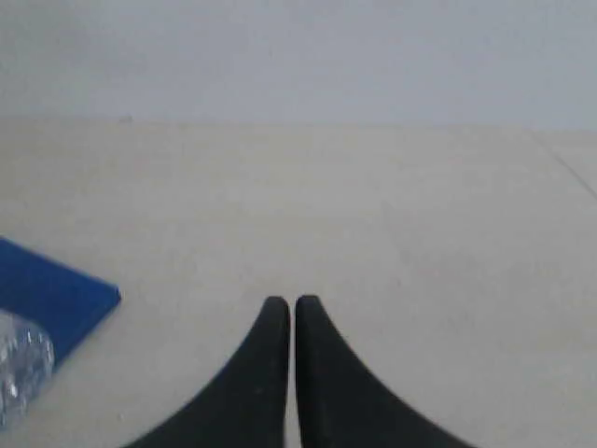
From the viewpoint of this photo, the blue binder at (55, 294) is 37.3 cm away.
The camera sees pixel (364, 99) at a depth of 65.4 cm.
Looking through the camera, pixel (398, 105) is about 65.9 cm away.
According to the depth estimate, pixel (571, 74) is 63.9 cm from the camera.
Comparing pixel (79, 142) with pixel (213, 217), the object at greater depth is pixel (79, 142).
